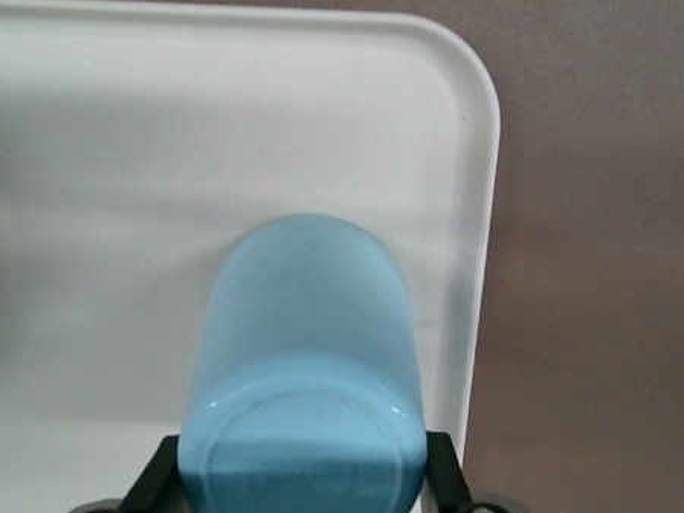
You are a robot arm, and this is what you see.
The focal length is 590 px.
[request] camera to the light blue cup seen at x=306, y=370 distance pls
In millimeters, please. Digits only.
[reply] 132
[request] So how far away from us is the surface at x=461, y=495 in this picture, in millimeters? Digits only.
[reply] 126
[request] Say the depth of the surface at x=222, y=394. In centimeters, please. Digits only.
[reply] 13
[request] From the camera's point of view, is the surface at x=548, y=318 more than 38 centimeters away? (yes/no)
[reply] no
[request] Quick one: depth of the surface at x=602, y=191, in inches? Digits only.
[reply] 8
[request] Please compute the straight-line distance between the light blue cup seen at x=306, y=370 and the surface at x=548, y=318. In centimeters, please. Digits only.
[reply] 12
